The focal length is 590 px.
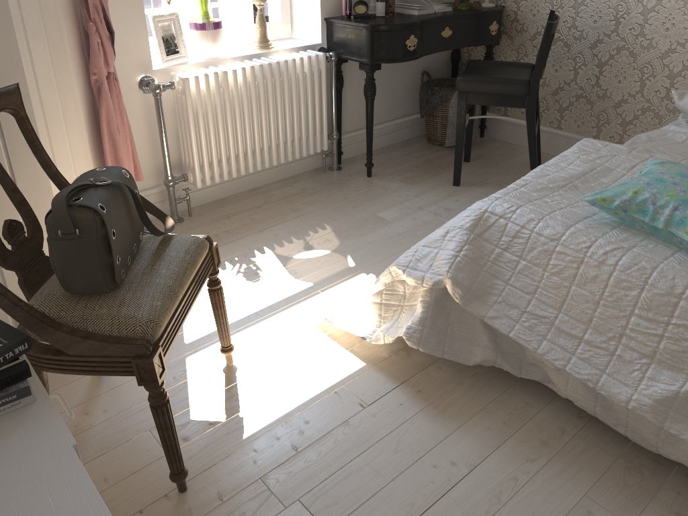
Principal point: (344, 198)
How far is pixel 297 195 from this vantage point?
10.0 feet

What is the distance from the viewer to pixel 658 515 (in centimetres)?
138

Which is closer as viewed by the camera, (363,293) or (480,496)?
(480,496)

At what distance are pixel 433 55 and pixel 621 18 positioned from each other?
3.69 ft

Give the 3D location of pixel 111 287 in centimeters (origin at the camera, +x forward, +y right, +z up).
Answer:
(136, -53, -20)

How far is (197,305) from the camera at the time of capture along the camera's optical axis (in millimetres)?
2169

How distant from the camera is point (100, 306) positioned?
133 cm

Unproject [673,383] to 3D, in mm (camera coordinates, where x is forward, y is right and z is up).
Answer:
(1353, 752, -422)

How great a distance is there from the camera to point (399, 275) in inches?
73.2

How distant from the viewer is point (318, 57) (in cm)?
297

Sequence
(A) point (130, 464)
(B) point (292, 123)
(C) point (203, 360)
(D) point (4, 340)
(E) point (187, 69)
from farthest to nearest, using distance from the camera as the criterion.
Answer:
(B) point (292, 123)
(E) point (187, 69)
(C) point (203, 360)
(A) point (130, 464)
(D) point (4, 340)

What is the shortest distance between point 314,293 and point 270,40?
1.62 m

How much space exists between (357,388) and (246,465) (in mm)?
401

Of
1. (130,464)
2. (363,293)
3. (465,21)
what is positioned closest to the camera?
(130,464)

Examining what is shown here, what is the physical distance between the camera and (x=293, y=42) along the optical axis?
3186 mm

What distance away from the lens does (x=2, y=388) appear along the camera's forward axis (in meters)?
1.08

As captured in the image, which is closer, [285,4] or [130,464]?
[130,464]

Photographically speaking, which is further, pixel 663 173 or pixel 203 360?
pixel 203 360

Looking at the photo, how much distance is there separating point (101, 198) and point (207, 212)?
1543 mm

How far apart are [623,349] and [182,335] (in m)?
1.35

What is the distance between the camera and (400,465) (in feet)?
4.96

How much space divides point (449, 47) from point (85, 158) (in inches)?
80.8

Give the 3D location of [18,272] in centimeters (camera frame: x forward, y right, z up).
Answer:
(144, -79, -18)
